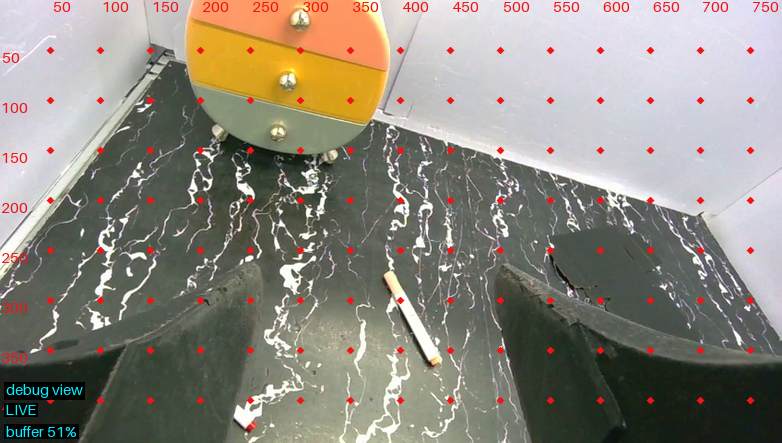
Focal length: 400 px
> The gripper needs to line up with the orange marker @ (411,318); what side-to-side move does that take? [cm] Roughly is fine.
4 cm to the right or so.
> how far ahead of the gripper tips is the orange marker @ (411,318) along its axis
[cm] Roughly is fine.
Close to 13 cm.
